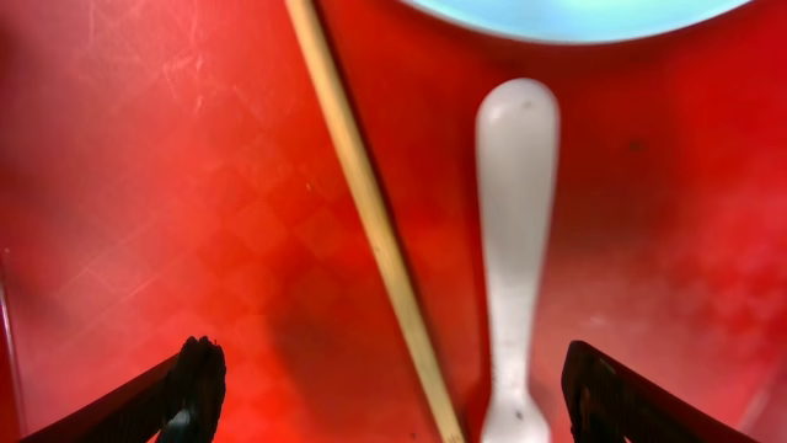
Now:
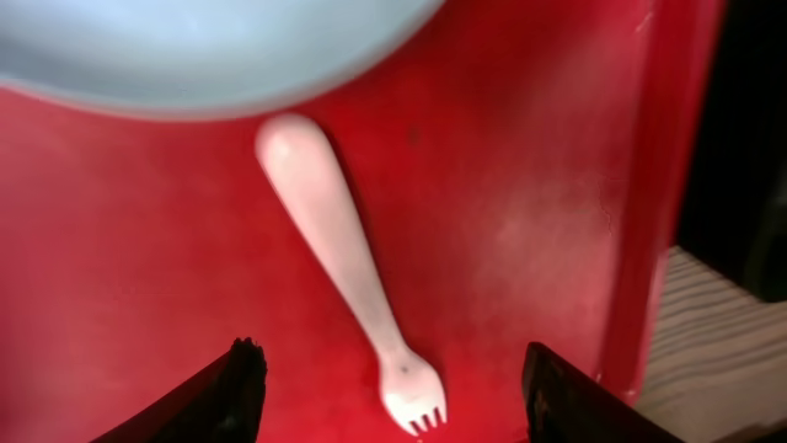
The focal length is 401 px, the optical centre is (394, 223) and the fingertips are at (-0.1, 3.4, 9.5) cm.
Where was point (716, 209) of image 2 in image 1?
out of view
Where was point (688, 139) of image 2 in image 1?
out of view
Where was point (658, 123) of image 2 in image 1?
out of view
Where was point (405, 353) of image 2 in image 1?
[523, 398]
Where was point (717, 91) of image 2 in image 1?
out of view
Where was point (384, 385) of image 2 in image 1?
[485, 423]
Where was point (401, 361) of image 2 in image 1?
[518, 404]
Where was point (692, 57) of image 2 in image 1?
out of view
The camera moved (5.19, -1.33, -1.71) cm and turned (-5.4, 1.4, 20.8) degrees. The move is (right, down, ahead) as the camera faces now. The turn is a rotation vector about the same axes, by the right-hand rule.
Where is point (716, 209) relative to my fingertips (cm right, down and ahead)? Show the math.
Match in image 1: out of view, so can't triangulate
Depth by eye ≈ 16.3 cm
Right of the camera ≈ 13.3 cm
Down from the camera ≈ -0.6 cm
From the fingertips = (right, down, depth) - fingertips = (13.3, -0.6, 16.3) - (-0.1, 3.4, 9.5) = (13.4, -4.0, 6.8) cm
Is that point where the fingertips would close? no
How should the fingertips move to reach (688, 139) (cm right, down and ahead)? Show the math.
Match in image 1: out of view, so can't triangulate
Depth by eye ≈ 15.9 cm
Right of the camera ≈ 11.8 cm
Down from the camera ≈ -3.4 cm
From the fingertips = (right, down, depth) - fingertips = (11.8, -3.4, 15.9) - (-0.1, 3.4, 9.5) = (11.9, -6.8, 6.4) cm
Is that point where the fingertips would close? no
